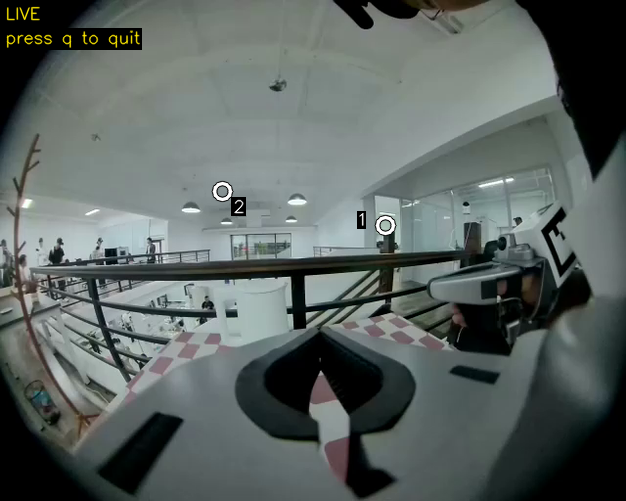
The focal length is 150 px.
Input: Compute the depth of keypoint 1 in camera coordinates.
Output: roughly 4.08 meters
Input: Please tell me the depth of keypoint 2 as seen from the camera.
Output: roughly 4.44 meters
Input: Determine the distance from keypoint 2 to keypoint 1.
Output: roughly 5.48 meters
